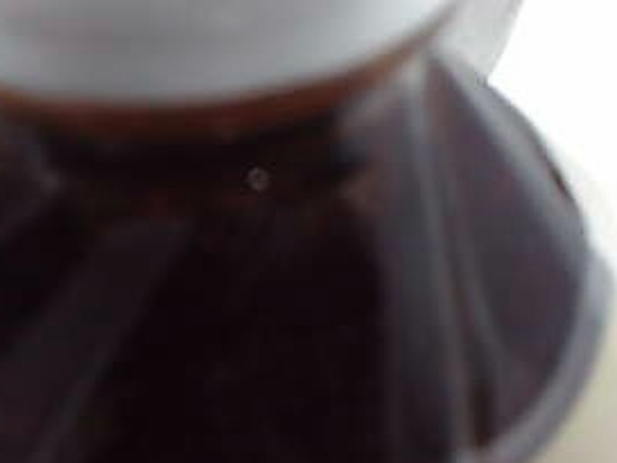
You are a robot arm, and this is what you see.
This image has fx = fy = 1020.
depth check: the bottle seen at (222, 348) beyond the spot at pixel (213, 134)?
no

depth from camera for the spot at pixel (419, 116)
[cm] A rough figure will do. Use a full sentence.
The spot at pixel (419, 116) is at a depth of 31 cm.

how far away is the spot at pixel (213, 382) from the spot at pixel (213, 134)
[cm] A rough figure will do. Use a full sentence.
The segment joining the spot at pixel (213, 134) and the spot at pixel (213, 382) has a length of 12 cm.

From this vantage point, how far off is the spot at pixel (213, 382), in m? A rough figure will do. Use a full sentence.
The range from the camera to the spot at pixel (213, 382) is 0.17 m.

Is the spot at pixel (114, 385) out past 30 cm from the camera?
no

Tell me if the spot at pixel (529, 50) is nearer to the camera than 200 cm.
yes

